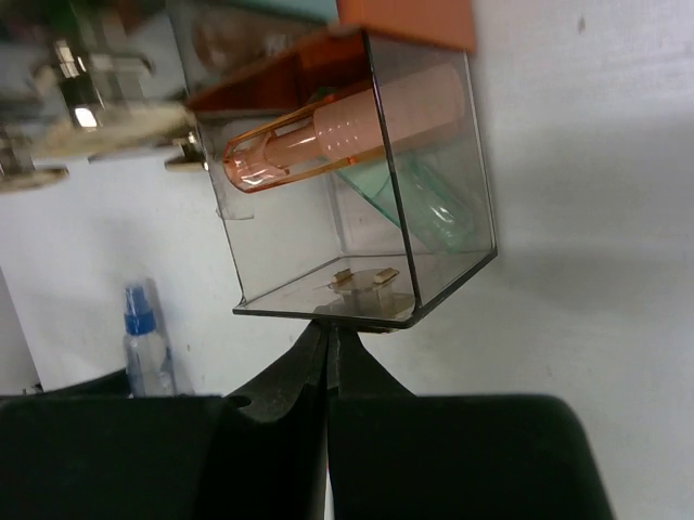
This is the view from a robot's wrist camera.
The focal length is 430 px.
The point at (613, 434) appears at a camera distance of 16cm.
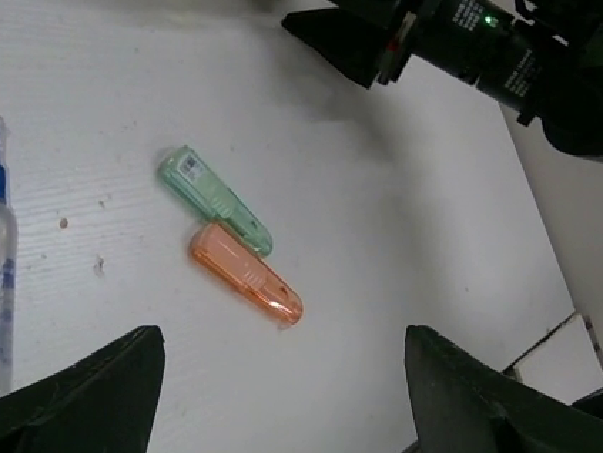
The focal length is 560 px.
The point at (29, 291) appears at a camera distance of 26cm.
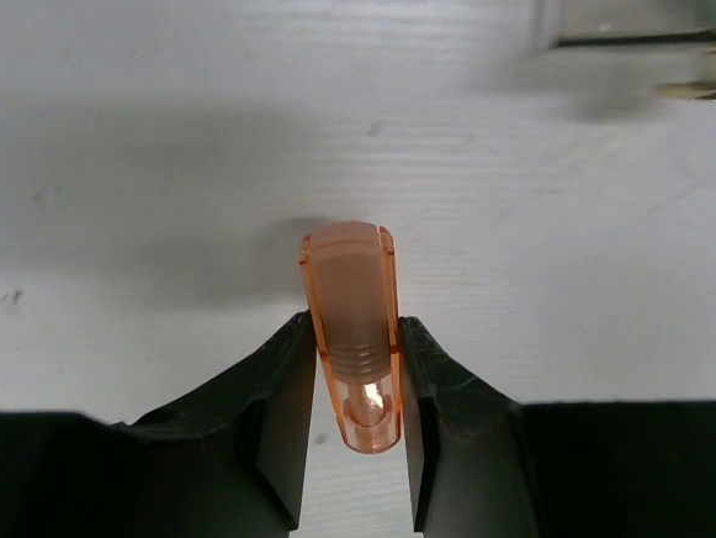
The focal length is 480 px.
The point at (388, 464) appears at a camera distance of 21cm.
